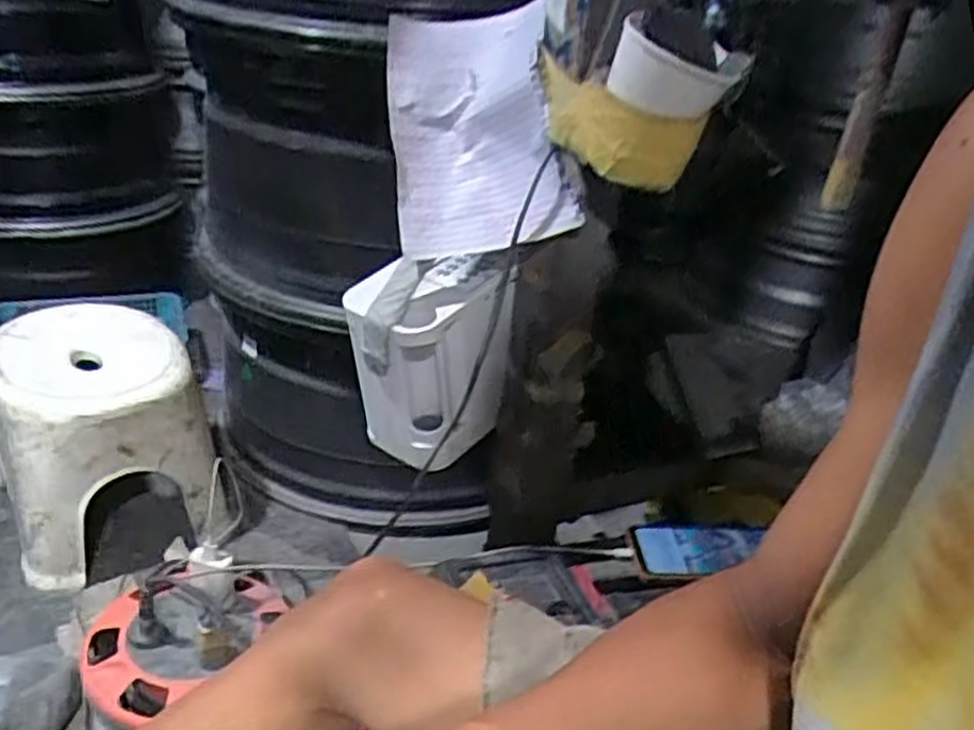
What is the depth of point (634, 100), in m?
0.562
